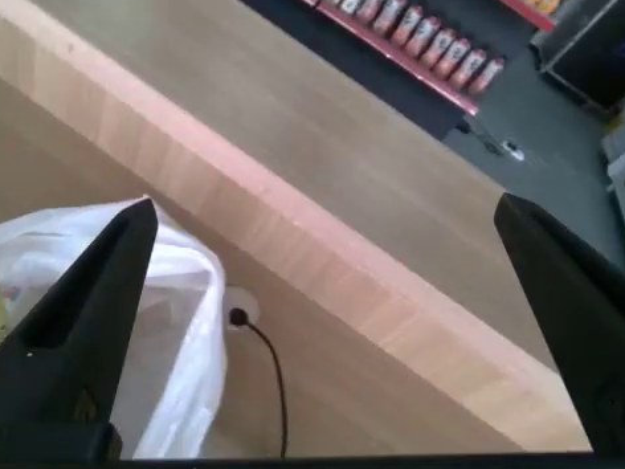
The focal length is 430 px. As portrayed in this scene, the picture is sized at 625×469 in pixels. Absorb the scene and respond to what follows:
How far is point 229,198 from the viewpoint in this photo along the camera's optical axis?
1.511 feet

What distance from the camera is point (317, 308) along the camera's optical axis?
512 millimetres

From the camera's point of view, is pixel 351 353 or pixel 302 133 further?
pixel 351 353

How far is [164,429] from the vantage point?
0.28 metres

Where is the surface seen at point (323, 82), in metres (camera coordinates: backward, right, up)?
(-0.313, 0.007, 0.111)

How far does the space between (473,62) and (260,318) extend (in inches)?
60.31

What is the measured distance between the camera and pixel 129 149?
47.7 centimetres

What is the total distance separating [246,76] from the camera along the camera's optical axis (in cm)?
27.8

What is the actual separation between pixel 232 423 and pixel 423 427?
22.5cm

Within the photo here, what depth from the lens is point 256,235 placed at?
0.48m

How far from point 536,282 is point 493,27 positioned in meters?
2.01

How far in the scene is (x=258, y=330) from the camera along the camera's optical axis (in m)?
0.47

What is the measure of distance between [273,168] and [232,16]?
0.497 feet

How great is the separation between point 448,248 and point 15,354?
23.5cm

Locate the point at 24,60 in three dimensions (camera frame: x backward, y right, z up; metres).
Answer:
(-0.457, -0.323, 0.196)

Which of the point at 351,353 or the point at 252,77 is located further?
the point at 351,353

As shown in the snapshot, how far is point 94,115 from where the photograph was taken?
0.47 metres

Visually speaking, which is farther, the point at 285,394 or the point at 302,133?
the point at 285,394

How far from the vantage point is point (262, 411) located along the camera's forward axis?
0.42m

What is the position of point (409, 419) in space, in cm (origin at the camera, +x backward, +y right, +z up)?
(-49.3, 10.9, -21.0)

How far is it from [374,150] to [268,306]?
0.855 feet
